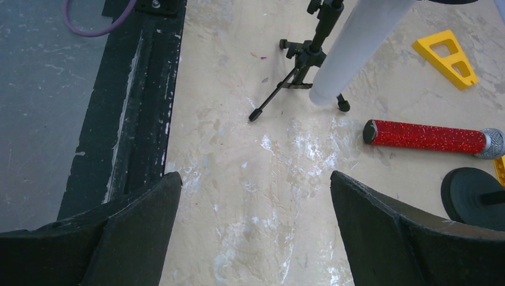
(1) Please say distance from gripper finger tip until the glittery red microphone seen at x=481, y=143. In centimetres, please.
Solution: about 43.3 cm
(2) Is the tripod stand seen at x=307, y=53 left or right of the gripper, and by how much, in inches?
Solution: 2.7 in to the right
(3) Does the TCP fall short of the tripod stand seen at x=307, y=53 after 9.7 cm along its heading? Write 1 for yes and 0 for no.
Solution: 1
